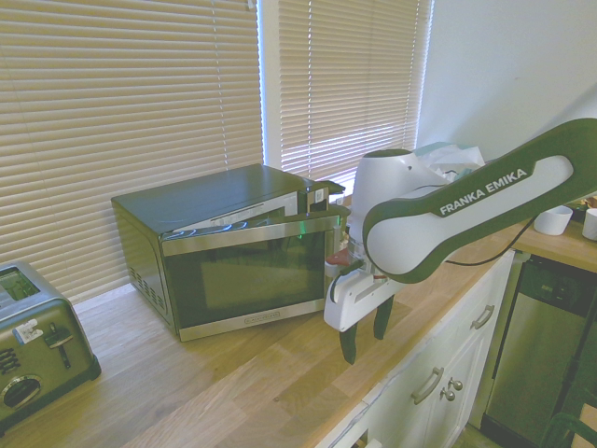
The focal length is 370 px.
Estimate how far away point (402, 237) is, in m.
0.398
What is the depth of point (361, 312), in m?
0.568
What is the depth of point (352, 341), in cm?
59.0
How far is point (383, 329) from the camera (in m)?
0.665
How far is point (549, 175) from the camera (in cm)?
31.8
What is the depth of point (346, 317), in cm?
54.0
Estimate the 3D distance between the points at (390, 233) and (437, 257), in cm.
5.3
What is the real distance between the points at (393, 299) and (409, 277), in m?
0.256
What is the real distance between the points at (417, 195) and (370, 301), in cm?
21.1
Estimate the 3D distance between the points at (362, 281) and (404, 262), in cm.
14.9
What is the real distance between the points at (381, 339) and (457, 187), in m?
0.396
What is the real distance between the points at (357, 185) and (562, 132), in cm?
25.5
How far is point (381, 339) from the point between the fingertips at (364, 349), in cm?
4.1
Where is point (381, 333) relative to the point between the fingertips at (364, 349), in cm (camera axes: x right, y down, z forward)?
3.3, -2.3, 1.7
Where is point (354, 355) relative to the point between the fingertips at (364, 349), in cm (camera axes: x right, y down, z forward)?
-2.3, -0.6, -4.5
